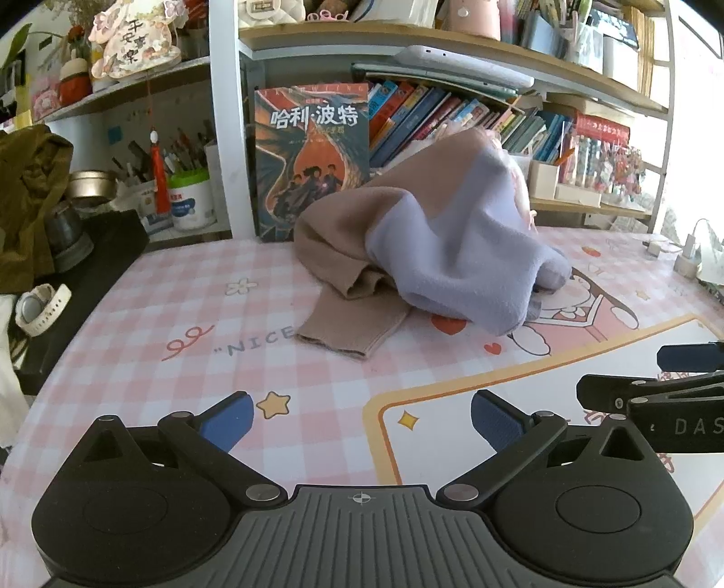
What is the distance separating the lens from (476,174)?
36.7 cm

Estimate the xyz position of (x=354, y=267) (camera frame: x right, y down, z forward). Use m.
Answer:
(-0.009, -0.045, 0.339)

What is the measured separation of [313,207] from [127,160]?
1.646 feet

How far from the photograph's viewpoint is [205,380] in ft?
0.820

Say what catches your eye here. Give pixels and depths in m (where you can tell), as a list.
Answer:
- pink checked desk mat [180,316]: 0.324 m
- black box [89,271]: 0.335 m
- standing book [311,158]: 0.426 m
- watch [41,306]

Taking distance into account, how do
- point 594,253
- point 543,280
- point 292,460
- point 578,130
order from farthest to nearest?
point 578,130 → point 594,253 → point 543,280 → point 292,460

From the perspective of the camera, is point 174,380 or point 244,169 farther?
point 244,169

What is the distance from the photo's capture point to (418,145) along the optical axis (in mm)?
448

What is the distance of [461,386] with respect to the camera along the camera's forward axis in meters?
0.246

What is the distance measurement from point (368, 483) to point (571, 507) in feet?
0.512

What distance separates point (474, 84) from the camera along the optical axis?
0.433 metres

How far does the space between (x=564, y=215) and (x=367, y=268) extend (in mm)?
539

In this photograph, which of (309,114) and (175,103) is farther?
(175,103)

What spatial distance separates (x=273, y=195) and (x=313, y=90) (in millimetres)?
162

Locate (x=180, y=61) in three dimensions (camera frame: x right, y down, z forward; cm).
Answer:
(-29.2, -40.1, 37.0)

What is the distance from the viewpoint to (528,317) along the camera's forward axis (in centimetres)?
29.9

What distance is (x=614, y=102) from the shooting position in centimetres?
51.2

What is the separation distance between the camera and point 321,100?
397 mm
